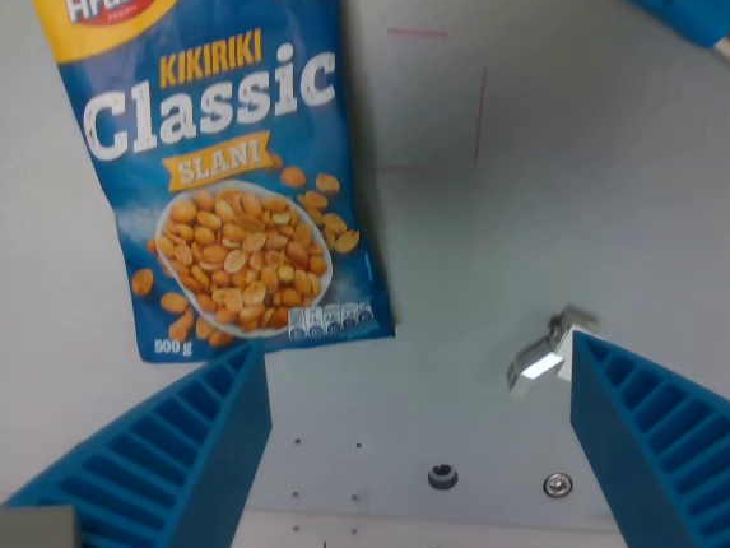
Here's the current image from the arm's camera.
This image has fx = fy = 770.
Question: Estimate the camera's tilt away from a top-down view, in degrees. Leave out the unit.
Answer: 19

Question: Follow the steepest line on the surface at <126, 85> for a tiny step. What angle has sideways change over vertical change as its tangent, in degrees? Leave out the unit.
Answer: 83

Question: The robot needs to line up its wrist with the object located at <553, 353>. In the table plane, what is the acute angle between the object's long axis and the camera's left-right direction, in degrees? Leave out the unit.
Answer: 49

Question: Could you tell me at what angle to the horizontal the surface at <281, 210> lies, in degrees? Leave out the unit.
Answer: 22

